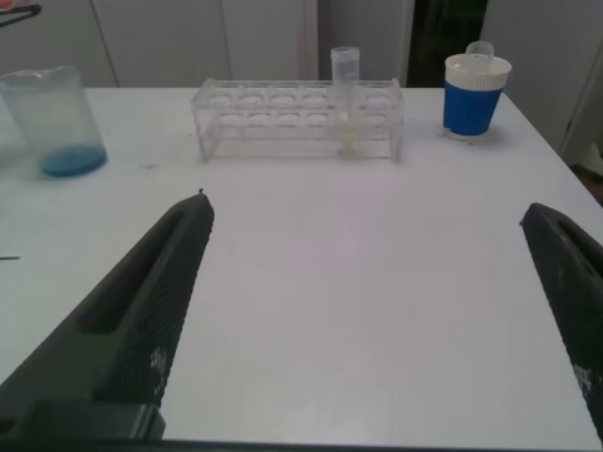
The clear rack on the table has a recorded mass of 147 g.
- Give me the direct distance from the rack at pixel column 299, row 119 to pixel column 59, row 52.
- ~49.0 inches.
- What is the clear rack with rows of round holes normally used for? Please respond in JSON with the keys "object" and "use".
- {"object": "clear rack", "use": "holding test tubes upright"}
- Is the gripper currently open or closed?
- Open
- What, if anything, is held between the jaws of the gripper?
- Nothing
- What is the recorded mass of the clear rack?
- 147 g
